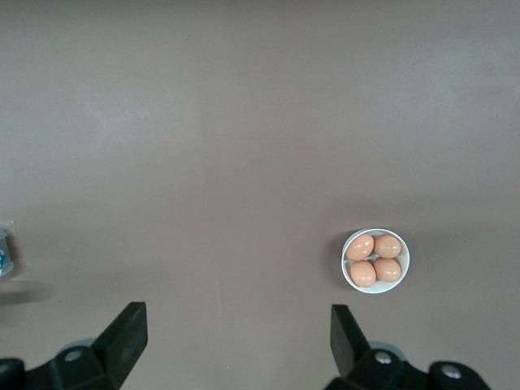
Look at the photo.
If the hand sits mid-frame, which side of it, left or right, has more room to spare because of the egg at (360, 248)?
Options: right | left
left
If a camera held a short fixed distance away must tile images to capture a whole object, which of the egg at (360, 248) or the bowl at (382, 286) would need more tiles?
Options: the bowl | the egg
the bowl
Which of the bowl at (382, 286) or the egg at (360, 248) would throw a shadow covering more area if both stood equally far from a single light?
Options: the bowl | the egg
the bowl
